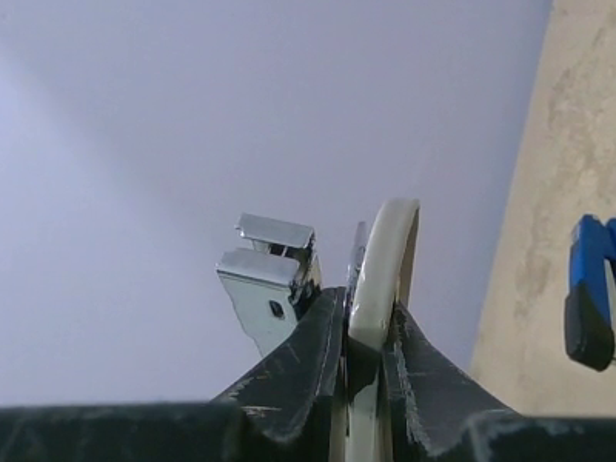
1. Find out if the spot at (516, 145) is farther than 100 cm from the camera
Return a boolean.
false
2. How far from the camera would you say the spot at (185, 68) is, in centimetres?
~80.9 cm
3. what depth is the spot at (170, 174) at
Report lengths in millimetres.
~809 mm
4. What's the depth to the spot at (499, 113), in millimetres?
~812 mm
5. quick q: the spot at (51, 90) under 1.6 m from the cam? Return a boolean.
true
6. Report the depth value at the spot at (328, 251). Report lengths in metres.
~0.815 m
